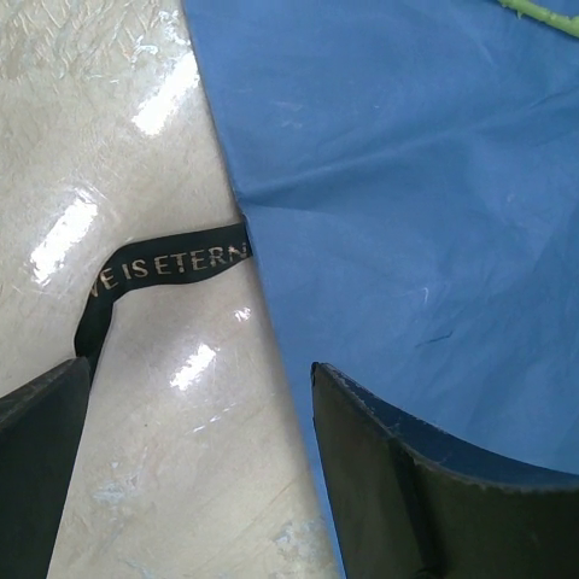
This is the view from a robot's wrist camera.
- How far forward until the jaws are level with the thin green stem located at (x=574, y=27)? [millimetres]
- Approximately 154 mm
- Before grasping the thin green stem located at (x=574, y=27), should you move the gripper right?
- Yes
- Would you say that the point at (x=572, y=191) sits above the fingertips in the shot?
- Yes
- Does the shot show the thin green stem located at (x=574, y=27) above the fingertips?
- Yes
